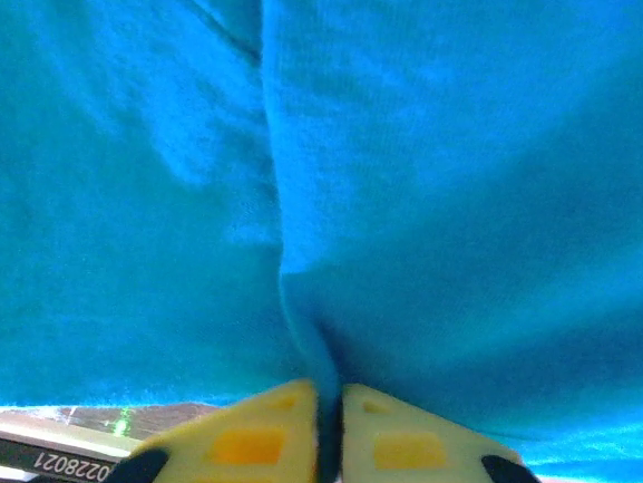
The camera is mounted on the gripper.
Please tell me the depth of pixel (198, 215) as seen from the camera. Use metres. 0.082 metres
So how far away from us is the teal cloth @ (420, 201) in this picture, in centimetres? 7.5 centimetres
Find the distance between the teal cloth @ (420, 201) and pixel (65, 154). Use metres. 0.064 metres
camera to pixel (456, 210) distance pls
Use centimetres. 7.6 centimetres
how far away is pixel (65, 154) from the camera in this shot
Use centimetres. 7.9 centimetres
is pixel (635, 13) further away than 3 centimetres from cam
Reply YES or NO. YES
